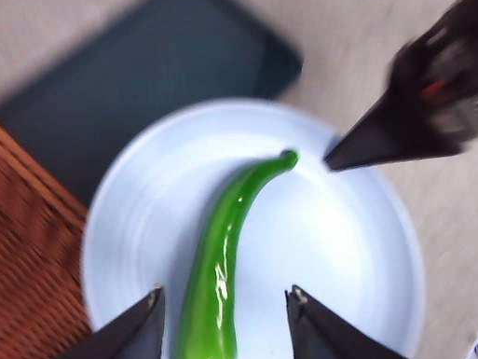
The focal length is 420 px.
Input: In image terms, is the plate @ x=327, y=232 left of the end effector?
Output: No
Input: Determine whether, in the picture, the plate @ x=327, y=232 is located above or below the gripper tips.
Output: The plate @ x=327, y=232 appears above the gripper tips in the picture.
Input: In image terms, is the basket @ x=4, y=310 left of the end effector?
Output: Yes
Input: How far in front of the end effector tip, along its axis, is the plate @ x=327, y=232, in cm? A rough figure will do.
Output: The plate @ x=327, y=232: 21 centimeters.
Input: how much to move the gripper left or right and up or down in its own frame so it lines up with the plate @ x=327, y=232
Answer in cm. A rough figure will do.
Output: To line the gripper up with the plate @ x=327, y=232 in its own frame, it should move 8 centimeters right and 7 centimeters down.
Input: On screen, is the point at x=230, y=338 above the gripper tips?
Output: No.
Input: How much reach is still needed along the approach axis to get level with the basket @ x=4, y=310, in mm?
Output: Looks like 143 millimeters.
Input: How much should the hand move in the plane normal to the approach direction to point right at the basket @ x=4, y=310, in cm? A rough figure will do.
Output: It's 16 centimeters left and 10 centimeters down in the gripper's frame.
